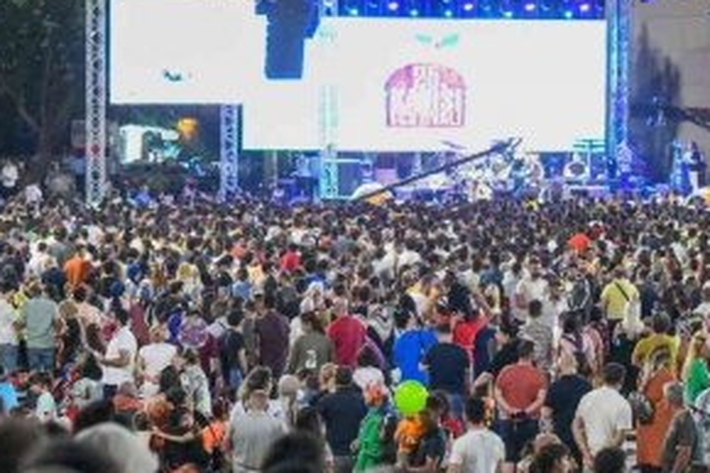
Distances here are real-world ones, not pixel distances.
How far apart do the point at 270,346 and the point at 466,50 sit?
2891cm

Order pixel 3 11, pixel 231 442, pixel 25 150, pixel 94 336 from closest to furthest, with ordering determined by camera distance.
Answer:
1. pixel 231 442
2. pixel 94 336
3. pixel 3 11
4. pixel 25 150

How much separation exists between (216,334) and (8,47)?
140ft

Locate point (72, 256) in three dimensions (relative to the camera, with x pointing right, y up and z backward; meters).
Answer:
(-2.85, -0.20, -24.63)

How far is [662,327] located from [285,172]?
3494 cm

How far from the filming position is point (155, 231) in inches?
1105

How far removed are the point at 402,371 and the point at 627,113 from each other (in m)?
35.7

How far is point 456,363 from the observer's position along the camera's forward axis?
16.8m

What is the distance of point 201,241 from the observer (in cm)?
2599

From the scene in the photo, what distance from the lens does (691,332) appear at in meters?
18.1

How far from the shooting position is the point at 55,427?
25.4 feet

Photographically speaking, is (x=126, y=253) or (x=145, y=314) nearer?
(x=145, y=314)

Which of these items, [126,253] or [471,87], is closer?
[126,253]

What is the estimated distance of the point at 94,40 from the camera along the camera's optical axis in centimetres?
4317

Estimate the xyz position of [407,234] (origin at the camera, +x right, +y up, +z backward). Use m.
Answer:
(0.57, 0.03, -26.50)

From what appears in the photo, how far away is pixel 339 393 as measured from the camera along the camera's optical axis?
14.6 metres

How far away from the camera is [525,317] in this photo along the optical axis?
19581mm

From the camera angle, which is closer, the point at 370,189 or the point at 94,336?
the point at 94,336

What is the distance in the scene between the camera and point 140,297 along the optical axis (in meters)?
21.2

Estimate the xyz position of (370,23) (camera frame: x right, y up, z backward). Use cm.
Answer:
(30, 401, -4607)

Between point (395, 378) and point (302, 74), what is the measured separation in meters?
26.6

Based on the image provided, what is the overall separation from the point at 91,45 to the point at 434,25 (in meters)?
7.51

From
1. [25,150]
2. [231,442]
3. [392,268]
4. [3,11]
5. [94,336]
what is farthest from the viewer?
[25,150]
